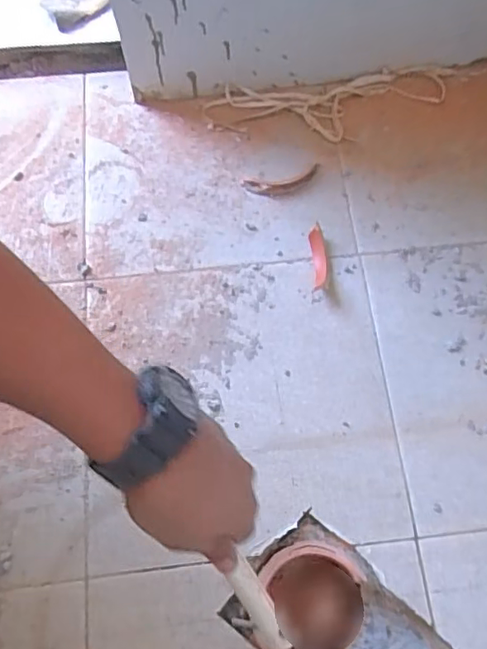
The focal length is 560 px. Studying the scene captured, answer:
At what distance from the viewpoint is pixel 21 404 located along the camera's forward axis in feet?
1.005

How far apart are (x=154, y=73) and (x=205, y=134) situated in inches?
3.69

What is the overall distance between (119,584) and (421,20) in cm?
71.5

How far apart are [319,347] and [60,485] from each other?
29.0 cm

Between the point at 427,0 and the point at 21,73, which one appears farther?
the point at 21,73

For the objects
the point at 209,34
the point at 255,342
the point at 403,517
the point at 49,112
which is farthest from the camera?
the point at 49,112

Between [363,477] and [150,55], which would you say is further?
[150,55]

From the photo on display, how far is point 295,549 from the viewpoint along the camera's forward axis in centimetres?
51.7

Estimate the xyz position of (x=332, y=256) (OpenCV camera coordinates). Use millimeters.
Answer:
(101, -75, 632)

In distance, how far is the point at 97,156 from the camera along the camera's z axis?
2.309 ft

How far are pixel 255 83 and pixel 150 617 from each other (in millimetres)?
622

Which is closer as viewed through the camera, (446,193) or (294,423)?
(294,423)

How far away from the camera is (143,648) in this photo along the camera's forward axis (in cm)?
47.3

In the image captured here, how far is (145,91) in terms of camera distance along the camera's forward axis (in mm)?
726

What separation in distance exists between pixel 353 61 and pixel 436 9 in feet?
0.363

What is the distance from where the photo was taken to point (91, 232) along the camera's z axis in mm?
651

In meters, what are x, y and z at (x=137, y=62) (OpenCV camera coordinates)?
(-0.126, -0.313, 0.694)

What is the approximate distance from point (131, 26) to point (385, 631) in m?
0.694

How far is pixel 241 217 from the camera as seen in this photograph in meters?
0.659

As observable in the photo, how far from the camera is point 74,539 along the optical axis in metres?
0.512

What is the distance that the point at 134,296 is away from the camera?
0.608 metres

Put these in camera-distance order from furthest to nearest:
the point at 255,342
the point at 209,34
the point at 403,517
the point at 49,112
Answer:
the point at 49,112 > the point at 209,34 > the point at 255,342 > the point at 403,517

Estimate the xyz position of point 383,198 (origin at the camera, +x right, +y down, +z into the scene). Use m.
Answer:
(0.166, -0.149, 0.669)
